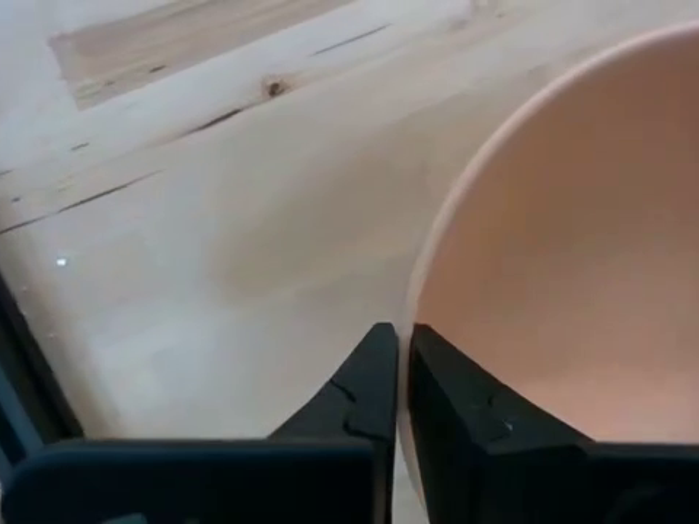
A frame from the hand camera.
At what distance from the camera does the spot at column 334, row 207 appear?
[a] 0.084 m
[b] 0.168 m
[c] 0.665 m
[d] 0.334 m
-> b
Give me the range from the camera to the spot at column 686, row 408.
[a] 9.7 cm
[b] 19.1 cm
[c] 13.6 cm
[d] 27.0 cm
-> c
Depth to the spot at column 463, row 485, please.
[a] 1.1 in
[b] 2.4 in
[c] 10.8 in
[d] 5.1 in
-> b
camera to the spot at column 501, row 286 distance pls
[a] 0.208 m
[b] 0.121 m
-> b
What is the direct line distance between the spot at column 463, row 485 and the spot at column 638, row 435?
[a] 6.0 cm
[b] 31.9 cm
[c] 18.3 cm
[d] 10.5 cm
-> d
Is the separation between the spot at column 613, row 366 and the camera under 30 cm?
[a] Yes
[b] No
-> a
